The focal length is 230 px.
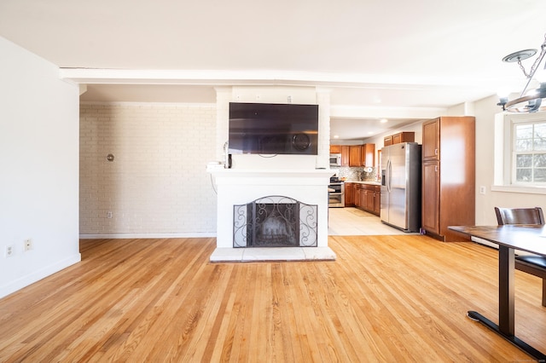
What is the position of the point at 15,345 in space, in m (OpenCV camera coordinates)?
(-1.70, 1.09, 1.52)

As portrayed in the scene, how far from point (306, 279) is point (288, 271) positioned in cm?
29

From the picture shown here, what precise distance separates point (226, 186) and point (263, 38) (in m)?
1.91

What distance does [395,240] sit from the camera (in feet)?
13.1

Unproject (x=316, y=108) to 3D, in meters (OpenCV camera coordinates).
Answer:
(0.60, -1.02, 3.23)

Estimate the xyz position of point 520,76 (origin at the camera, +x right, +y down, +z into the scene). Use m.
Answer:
(3.25, -1.38, 3.02)

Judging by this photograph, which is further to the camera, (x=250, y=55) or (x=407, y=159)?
(x=407, y=159)

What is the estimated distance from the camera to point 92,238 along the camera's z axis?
4.11 metres

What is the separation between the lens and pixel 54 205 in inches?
106

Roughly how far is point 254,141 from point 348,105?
2316mm

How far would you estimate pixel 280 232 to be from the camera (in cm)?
352

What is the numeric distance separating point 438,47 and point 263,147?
7.30 ft

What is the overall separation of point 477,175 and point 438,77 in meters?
2.00

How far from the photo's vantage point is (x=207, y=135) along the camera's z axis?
4184 millimetres

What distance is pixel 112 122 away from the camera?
162 inches

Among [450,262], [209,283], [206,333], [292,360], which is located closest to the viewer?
[292,360]

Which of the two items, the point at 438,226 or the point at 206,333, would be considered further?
the point at 438,226

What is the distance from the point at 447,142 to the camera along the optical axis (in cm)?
393

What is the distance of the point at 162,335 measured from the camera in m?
1.61

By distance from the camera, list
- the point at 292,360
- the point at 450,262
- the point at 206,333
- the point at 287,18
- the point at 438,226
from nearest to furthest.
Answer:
the point at 292,360
the point at 206,333
the point at 287,18
the point at 450,262
the point at 438,226

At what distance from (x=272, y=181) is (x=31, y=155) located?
8.96ft

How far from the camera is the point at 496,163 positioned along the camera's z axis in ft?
11.8

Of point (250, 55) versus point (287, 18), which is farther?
point (250, 55)
